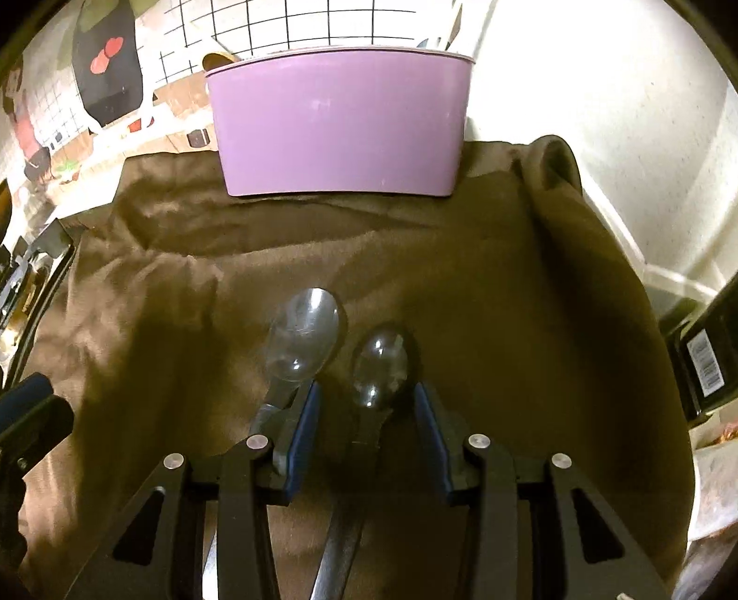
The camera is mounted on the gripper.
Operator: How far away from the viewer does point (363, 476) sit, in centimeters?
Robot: 10.1
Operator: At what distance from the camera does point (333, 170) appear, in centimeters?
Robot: 18.8
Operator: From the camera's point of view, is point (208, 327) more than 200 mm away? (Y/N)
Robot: N
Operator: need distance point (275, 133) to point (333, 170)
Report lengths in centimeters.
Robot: 5.0
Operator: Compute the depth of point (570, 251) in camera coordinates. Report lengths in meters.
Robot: 0.136
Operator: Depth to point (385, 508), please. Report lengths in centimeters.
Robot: 9.3
